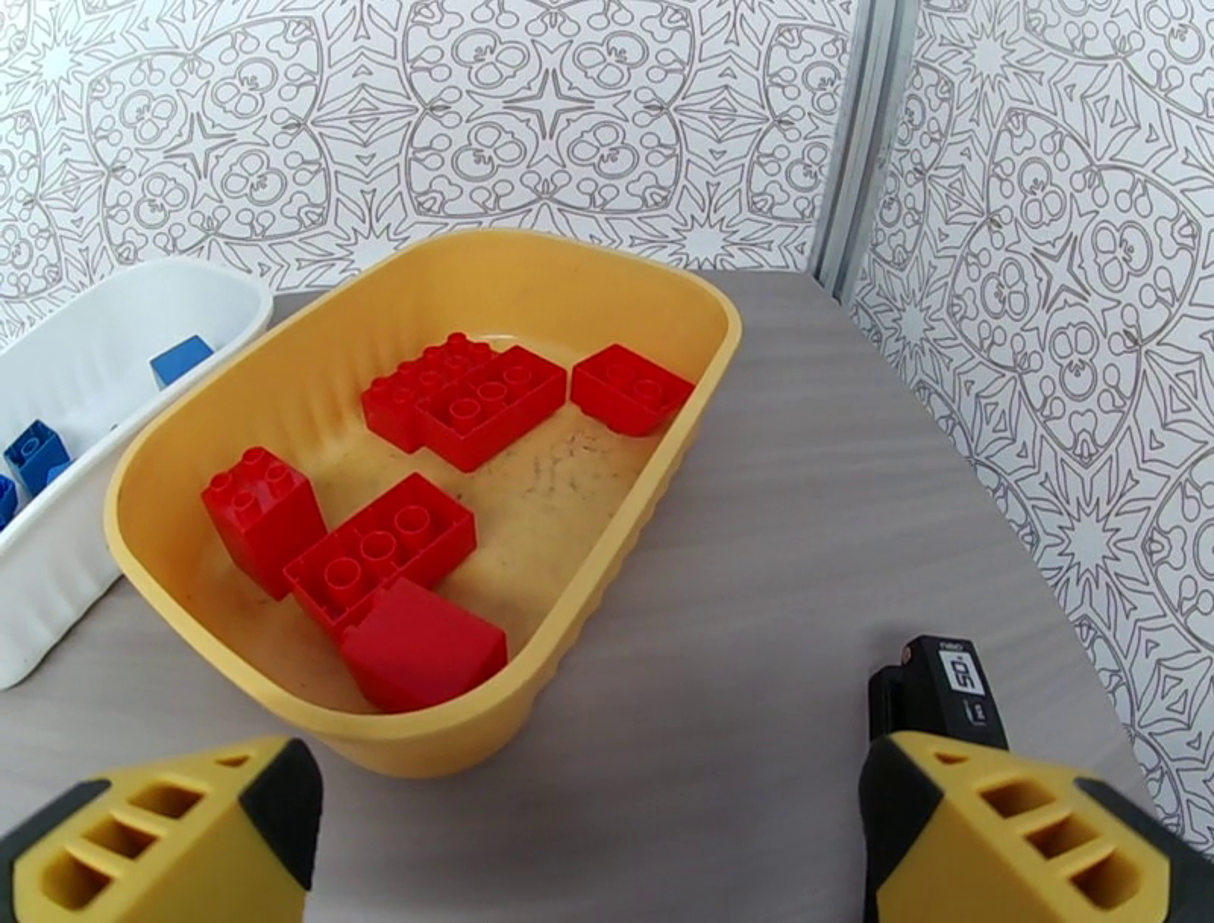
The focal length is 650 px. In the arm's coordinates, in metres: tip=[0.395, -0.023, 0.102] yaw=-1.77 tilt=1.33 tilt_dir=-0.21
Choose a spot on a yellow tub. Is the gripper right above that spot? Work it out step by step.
Yellow tub: at (501, 289)
Where the gripper would land: (596, 890)
Offset right in the picture ≈ -0.050 m
Offset up in the picture ≈ 0.265 m
Picture right, in the arm's axes = (cos(yaw), sin(yaw)) = (cos(-1.77), sin(-1.77)) = (-0.198, -0.980)
Picture up, in the arm's axes = (-sin(yaw), cos(yaw)) = (0.980, -0.198)
Move = offset right × picture right + offset up × picture up = -0.050 × (-0.198, -0.980) + 0.265 × (0.980, -0.198) = (0.270, -0.003) m
Goal = tip + move = (0.395, -0.023) + (0.270, -0.003) = (0.665, -0.026) m
Distance to move = √(0.270² + (-0.003)²) = 0.270 m
Lined up (within 0.02 m)? 0.270 ≥ 0.02, so no
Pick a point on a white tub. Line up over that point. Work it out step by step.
White tub: at (91, 363)
Where the gripper would land: (596, 890)
Offset right in the picture ≈ -0.293 m
Offset up in the picture ≈ 0.209 m
Picture right, in the arm's axes = (cos(yaw), sin(yaw)) = (cos(-1.77), sin(-1.77)) = (-0.198, -0.980)
Picture up, in the arm's axes = (-sin(yaw), cos(yaw)) = (0.980, -0.198)
Move = offset right × picture right + offset up × picture up = -0.293 × (-0.198, -0.980) + 0.209 × (0.980, -0.198) = (0.263, 0.246) m
Goal = tip + move = (0.395, -0.023) + (0.263, 0.246) = (0.658, 0.223) m
Distance to move = √(0.263² + 0.246²) = 0.360 m
Lined up before moving (within 0.02 m)? 0.360 ≥ 0.02, so no
